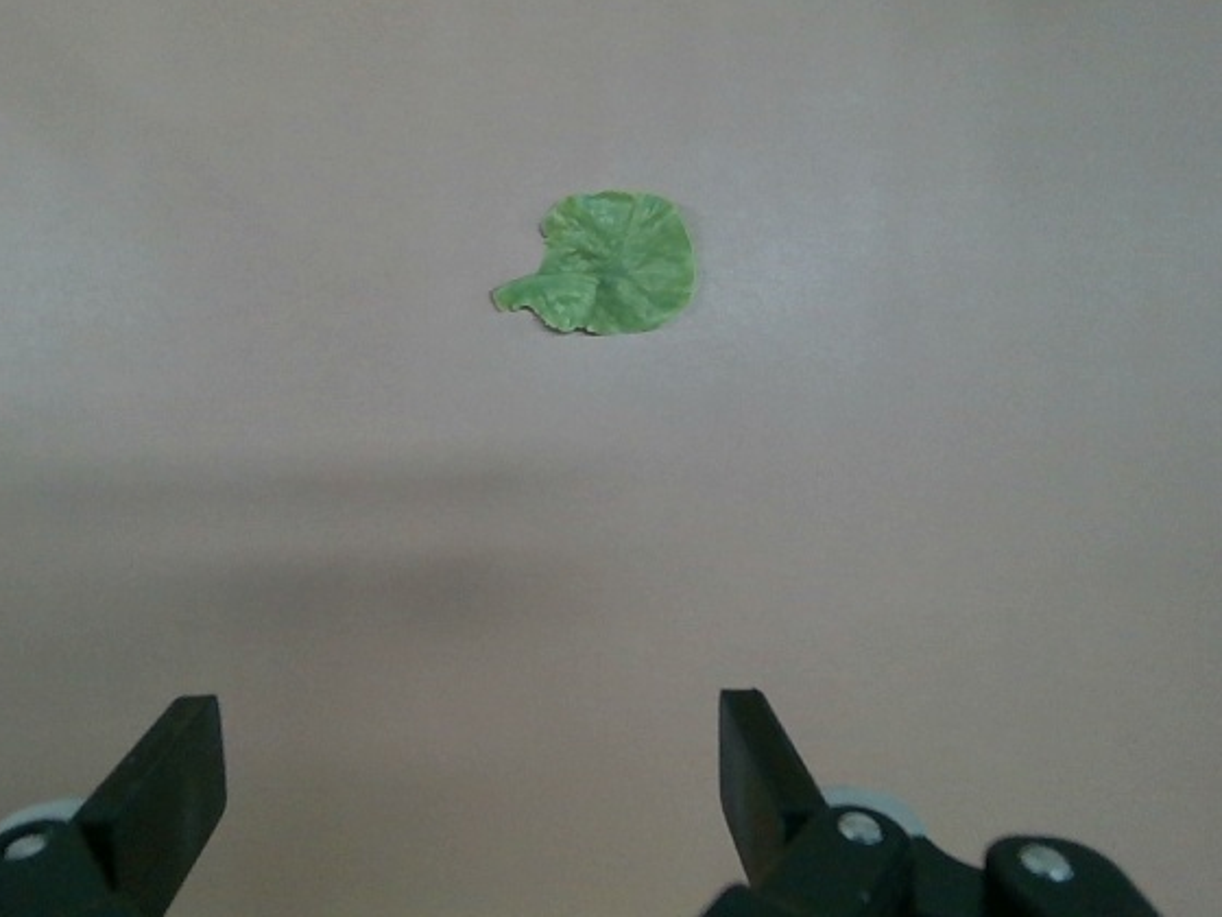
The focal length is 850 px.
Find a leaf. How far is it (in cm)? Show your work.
Pixel: (614, 274)
Opposite edges: (594, 195), (594, 332)
Apparent size = 332 - 195 = 137 px
Physical size ≈ 10.0 cm
Distance from the camera = focal length * physical size / apparent size = 850 * 10.0 / 137 = 62.0 cm
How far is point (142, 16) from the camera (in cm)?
62.8
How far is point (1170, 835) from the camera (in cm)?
61.3
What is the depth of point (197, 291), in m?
0.63
